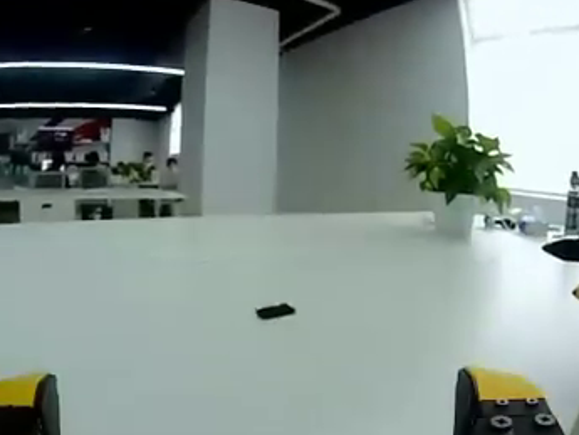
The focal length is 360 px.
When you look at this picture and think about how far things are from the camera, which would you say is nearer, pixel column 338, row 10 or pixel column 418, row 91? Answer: pixel column 418, row 91
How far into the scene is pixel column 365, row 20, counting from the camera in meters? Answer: 3.02
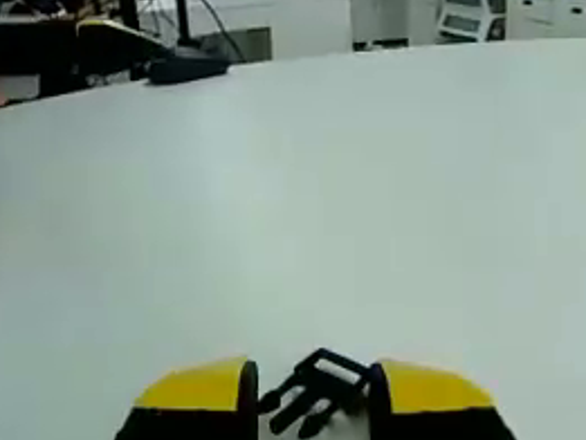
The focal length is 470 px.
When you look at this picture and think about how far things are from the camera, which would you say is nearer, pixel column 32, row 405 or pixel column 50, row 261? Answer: pixel column 32, row 405
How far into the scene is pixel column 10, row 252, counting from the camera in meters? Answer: 0.21
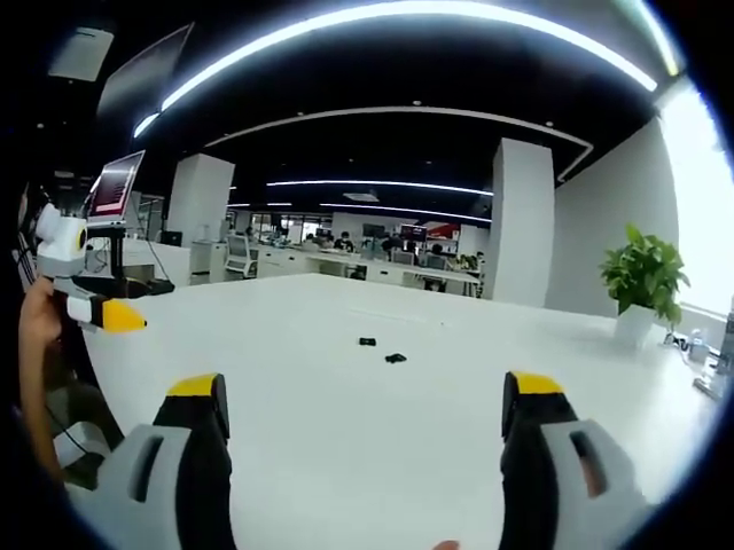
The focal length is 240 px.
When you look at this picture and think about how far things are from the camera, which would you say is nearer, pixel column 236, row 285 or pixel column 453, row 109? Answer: pixel column 236, row 285
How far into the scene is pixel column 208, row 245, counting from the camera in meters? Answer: 3.68
